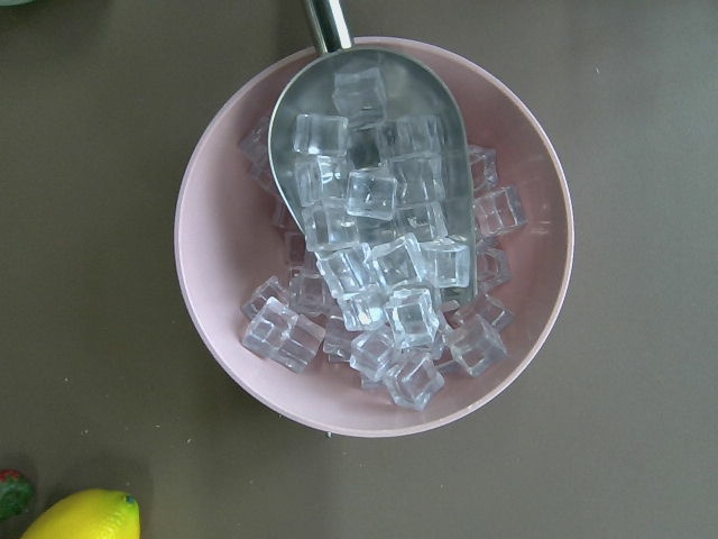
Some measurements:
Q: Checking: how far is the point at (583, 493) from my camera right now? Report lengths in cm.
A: 35.2
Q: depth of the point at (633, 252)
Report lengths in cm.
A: 34.8
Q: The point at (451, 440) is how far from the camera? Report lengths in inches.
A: 14.0
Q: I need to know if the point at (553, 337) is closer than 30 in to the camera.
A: yes
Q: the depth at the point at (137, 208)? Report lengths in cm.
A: 36.4
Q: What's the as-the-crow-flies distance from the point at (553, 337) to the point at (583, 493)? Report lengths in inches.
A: 4.3
